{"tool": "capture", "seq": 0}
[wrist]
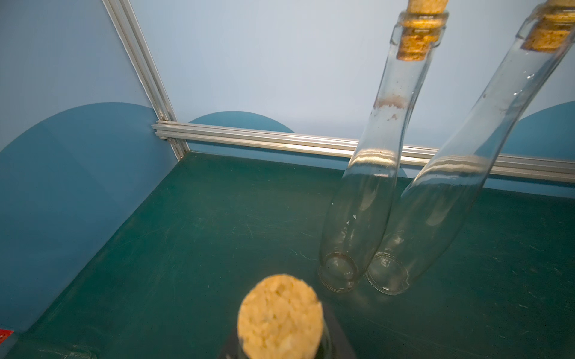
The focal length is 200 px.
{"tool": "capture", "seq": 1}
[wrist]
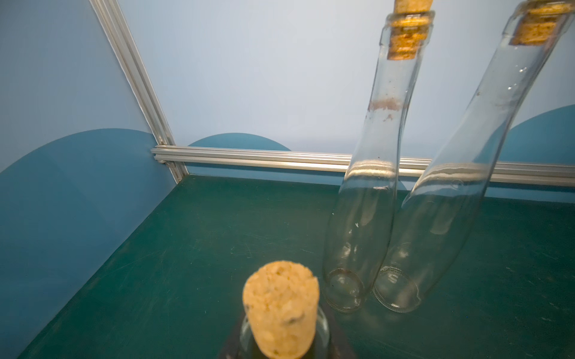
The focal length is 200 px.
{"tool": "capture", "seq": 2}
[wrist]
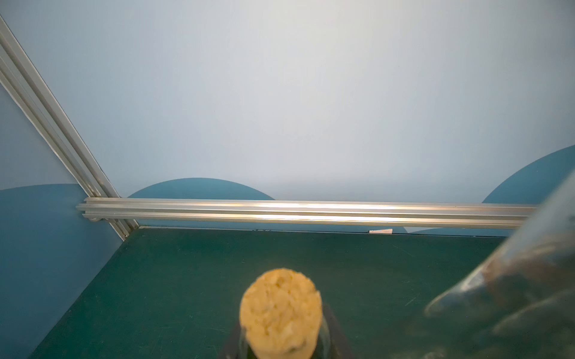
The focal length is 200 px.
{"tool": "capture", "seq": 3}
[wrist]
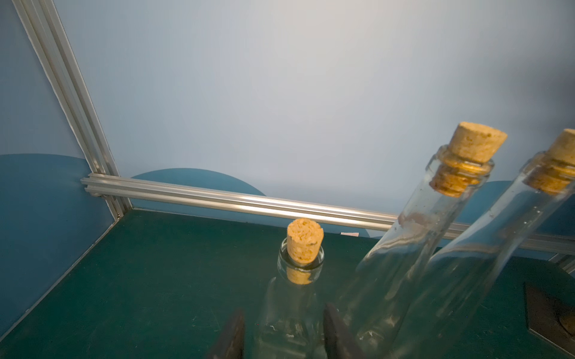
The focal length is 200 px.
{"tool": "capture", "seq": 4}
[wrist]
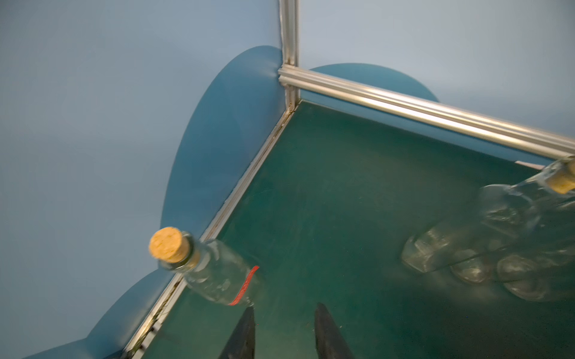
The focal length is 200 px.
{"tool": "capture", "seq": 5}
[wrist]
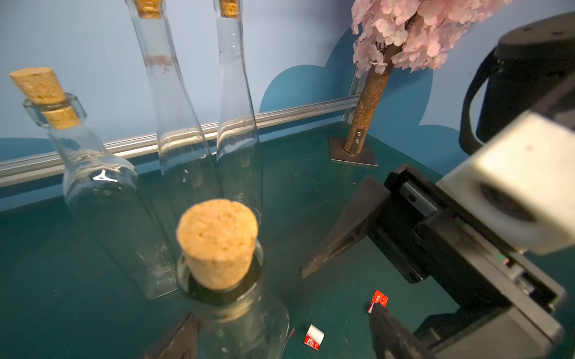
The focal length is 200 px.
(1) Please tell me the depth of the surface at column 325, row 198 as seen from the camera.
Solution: 18.9 inches
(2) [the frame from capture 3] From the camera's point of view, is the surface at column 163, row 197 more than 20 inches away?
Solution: no
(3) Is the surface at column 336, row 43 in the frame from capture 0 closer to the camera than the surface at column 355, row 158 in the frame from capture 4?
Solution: yes
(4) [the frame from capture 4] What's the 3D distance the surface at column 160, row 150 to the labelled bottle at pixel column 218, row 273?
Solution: 8.6 inches
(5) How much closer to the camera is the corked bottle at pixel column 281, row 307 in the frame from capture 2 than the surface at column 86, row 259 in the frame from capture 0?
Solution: 13.6 inches
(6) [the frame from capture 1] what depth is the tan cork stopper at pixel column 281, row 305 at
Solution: 2.9 inches
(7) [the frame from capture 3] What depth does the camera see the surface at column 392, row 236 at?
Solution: 5.9 inches
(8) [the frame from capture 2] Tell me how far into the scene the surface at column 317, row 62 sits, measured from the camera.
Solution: 10.7 inches
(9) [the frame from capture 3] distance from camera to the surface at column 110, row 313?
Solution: 12.4 inches
